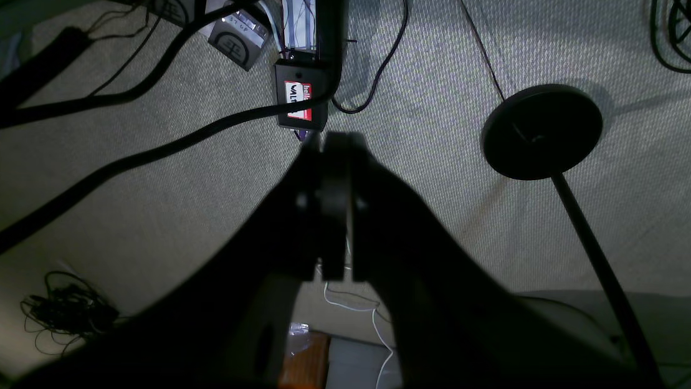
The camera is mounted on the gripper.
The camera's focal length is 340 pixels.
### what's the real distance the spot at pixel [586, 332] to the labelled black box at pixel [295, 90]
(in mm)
The segment joining the spot at pixel [586, 332] and the labelled black box at pixel [295, 90] has a length of 1060 millimetres.

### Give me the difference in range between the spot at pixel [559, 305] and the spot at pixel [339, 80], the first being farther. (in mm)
The depth of the spot at pixel [559, 305] exceeds that of the spot at pixel [339, 80] by 433 millimetres.

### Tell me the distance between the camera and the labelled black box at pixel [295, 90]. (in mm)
Looking through the camera, the labelled black box at pixel [295, 90] is about 600 millimetres away.

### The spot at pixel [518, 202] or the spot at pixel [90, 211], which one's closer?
Looking at the spot at pixel [90, 211] and the spot at pixel [518, 202], what sits nearer the lens is the spot at pixel [518, 202].

